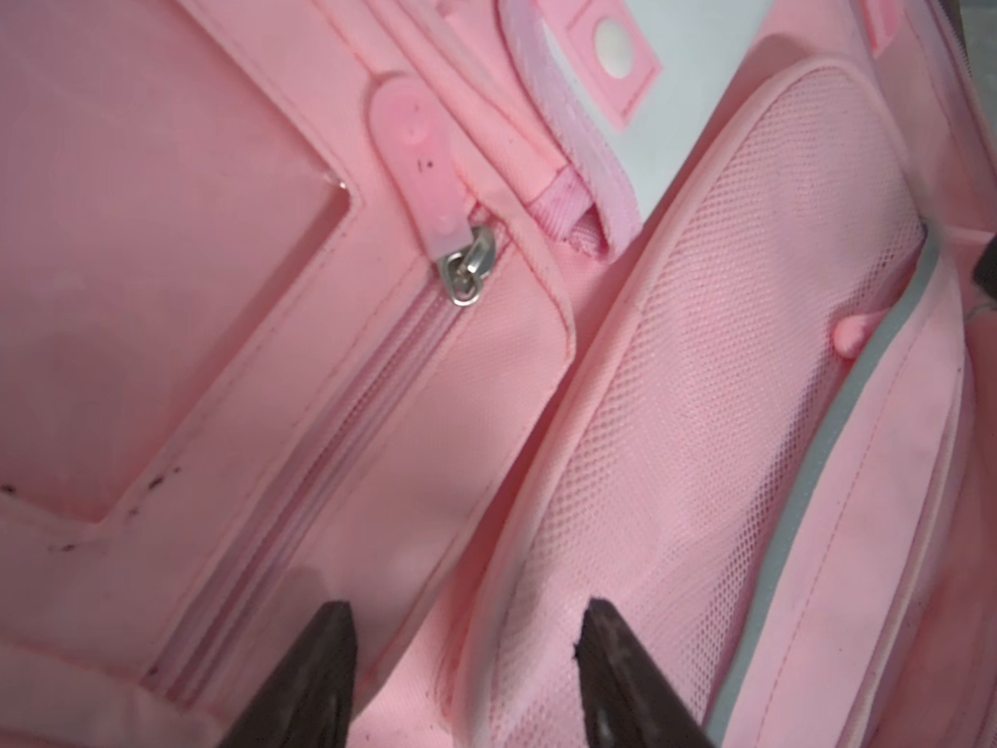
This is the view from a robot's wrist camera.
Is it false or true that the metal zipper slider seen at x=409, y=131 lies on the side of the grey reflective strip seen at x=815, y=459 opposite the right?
True
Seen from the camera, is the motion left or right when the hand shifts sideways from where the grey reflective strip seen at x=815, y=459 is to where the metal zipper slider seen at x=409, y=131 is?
Left
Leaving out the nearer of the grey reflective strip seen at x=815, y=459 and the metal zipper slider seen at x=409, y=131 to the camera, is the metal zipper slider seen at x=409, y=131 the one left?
No
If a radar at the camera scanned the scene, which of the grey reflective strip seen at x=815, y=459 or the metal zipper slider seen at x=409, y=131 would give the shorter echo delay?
The metal zipper slider
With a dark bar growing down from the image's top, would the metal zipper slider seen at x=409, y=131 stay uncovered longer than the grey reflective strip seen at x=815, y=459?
No
